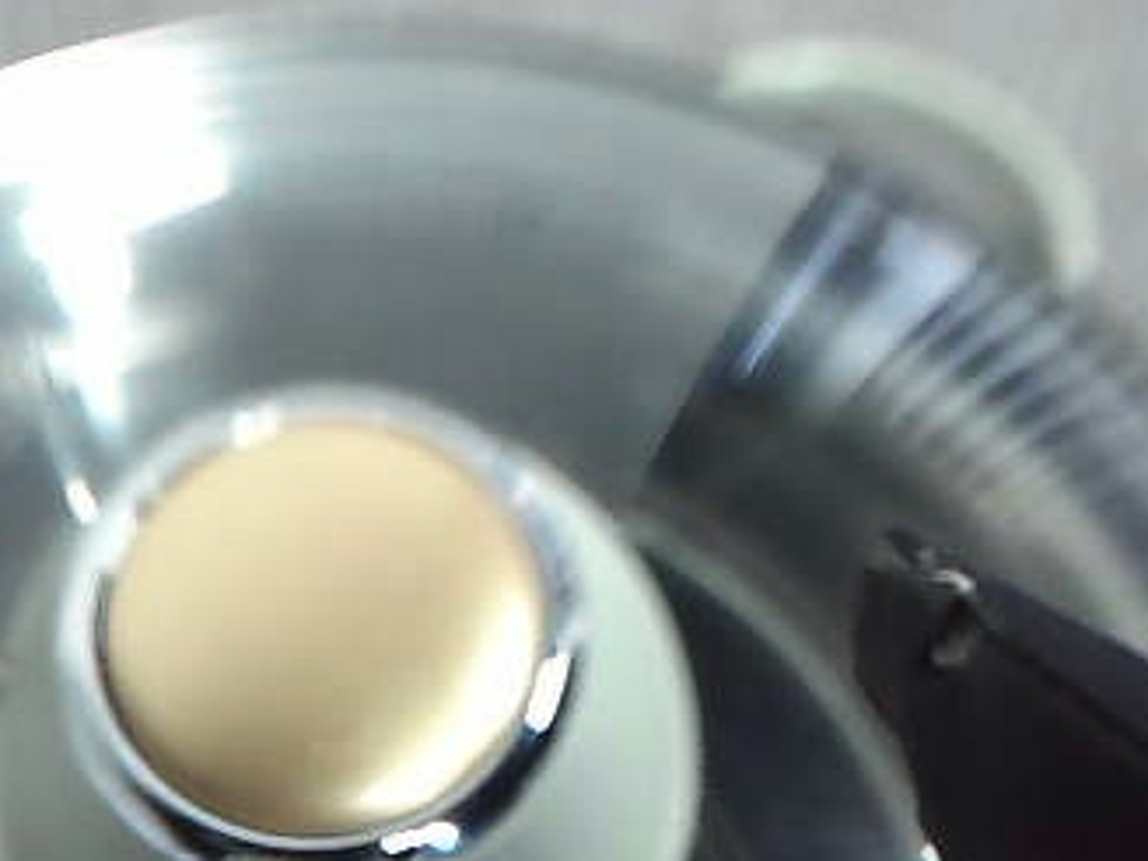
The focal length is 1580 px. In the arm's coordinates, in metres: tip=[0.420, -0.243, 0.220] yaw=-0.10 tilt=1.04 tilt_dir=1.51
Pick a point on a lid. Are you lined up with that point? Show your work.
Lid: at (537, 239)
Where the gripper would land if lowered vertically: (364, 637)
Error right in the image: about 0.023 m
Error up in the image: about 0.097 m
Image right, in the arm's axes = (cos(yaw), sin(yaw)) = (cos(-0.10), sin(-0.10)) = (0.995, -0.100)
Image up, in the arm's axes = (-sin(yaw), cos(yaw)) = (0.100, 0.995)
Move = error right * image right + error up * image up = 0.023 * (0.995, -0.100) + 0.097 * (0.100, 0.995) = (0.033, 0.094) m
Goal = tip + move = (0.420, -0.243) + (0.033, 0.094) = (0.453, -0.149) m
Distance to move = sqrt(0.033^2 + 0.094^2) = 0.100 m
Lined up (within 0.02 m)? 0.100 >= 0.02, so no
